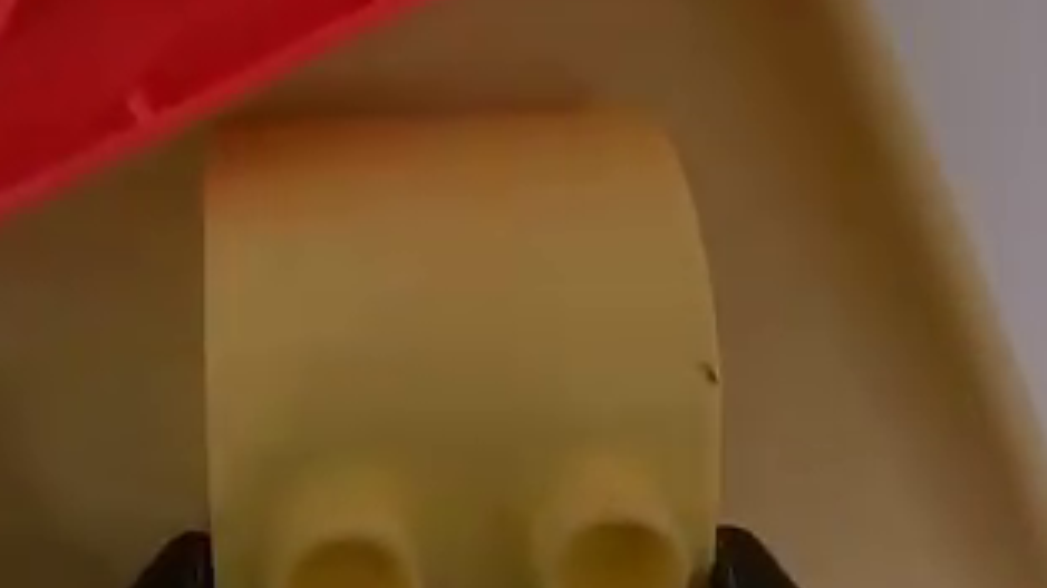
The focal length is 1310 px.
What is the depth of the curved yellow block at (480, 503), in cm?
8.3
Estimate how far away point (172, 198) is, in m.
0.094
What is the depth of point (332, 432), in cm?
8.0
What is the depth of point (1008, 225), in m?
0.109
